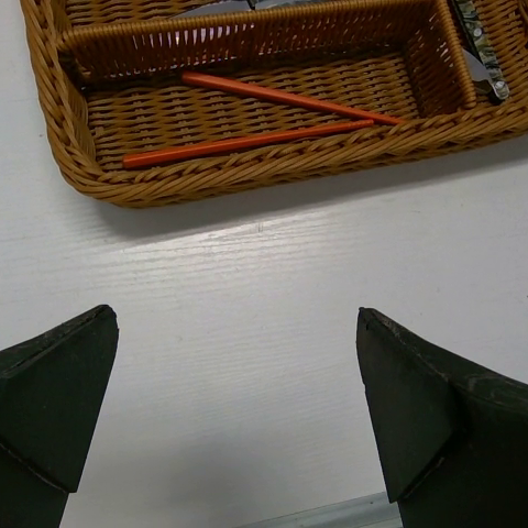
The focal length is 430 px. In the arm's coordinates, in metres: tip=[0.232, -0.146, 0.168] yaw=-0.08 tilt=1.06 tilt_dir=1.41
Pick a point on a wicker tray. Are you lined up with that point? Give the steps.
Wicker tray: pixel (108, 57)
Spot straight below the gripper: (211, 329)
Offset right in the picture ~ -0.074 m
Offset up in the picture ~ 0.175 m
Picture right, in the arm's axes = (cos(yaw), sin(yaw)) = (cos(-0.08), sin(-0.08)) = (0.997, -0.080)
Picture up, in the arm's axes = (-sin(yaw), cos(yaw)) = (0.080, 0.997)
Move = offset right * picture right + offset up * picture up = -0.074 * (0.997, -0.080) + 0.175 * (0.080, 0.997) = (-0.060, 0.180) m
New position = tip + move = (0.232, -0.146) + (-0.060, 0.180) = (0.172, 0.034) m
Distance to move = sqrt((-0.060)**2 + 0.180**2) = 0.190 m
Lined up (within 0.02 m)? 0.190 >= 0.02, so no
